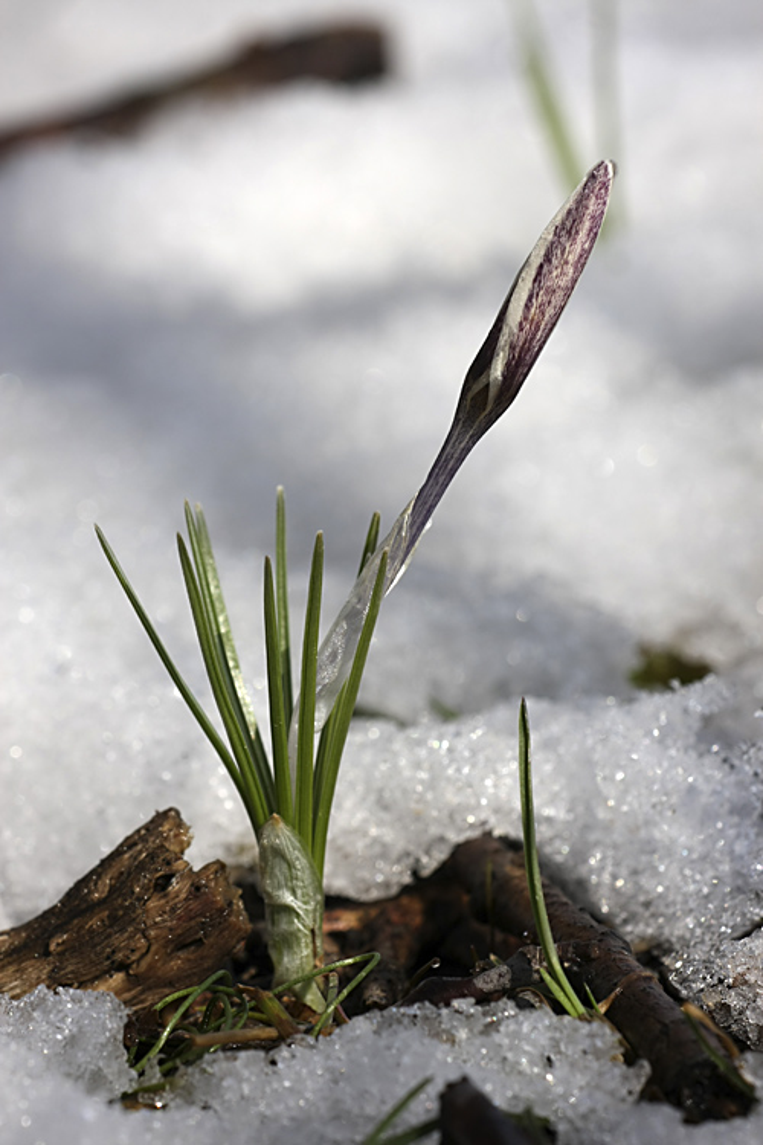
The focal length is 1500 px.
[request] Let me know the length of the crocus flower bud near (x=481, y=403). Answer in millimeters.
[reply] Along its longest axis, the crocus flower bud near (x=481, y=403) measures 73 mm.
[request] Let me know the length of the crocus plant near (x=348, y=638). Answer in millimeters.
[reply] Along its longest axis, the crocus plant near (x=348, y=638) measures 111 mm.
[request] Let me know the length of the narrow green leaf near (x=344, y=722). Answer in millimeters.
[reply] Along its longest axis, the narrow green leaf near (x=344, y=722) measures 41 mm.
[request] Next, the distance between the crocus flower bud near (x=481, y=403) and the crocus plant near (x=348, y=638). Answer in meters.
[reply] From the crocus flower bud near (x=481, y=403) to the crocus plant near (x=348, y=638) it is 0.035 m.
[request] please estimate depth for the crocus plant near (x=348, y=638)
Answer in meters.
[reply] The crocus plant near (x=348, y=638) is at a depth of 0.190 m.
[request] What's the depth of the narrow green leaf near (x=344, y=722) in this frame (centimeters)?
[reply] The depth of the narrow green leaf near (x=344, y=722) is 19.0 cm.
